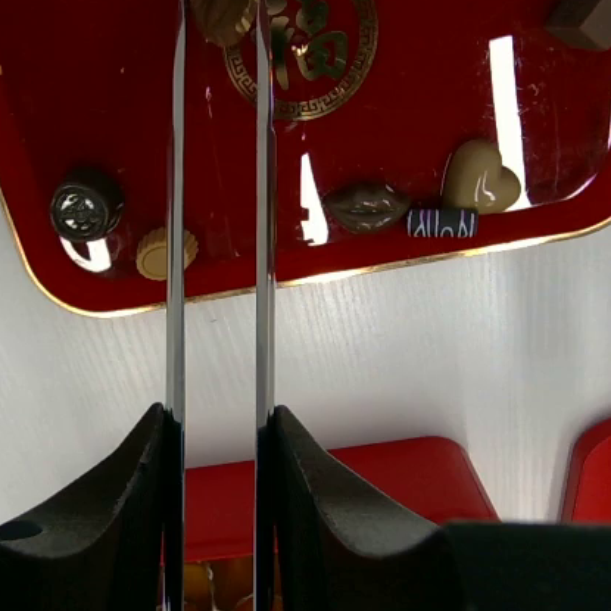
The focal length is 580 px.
Q: Please work out how wide the tan heart at column 482, row 177 is.
A: Measured across, the tan heart at column 482, row 177 comes to 1.1 in.
Q: farther from camera: the tan heart at column 482, row 177 or the dark block at column 595, row 12?
A: From the camera's viewpoint, the farther of the tan heart at column 482, row 177 and the dark block at column 595, row 12 is the tan heart.
